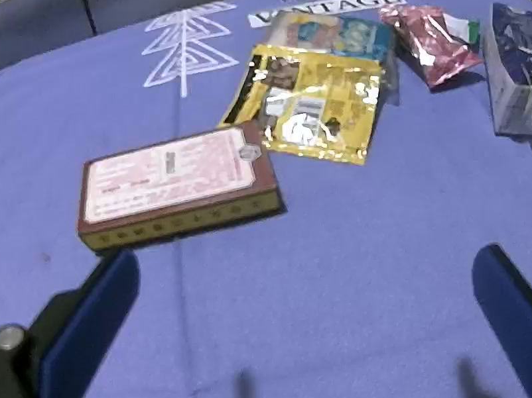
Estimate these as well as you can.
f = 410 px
If a person described the pink wrapper as being to the left of the yellow foil packet at column 310, row 103 here, did they make an error?
=> yes
If this image were rotated a full 360 degrees, on which side of the yellow foil packet at column 310, row 103 would the pink wrapper be, left or right?
=> right
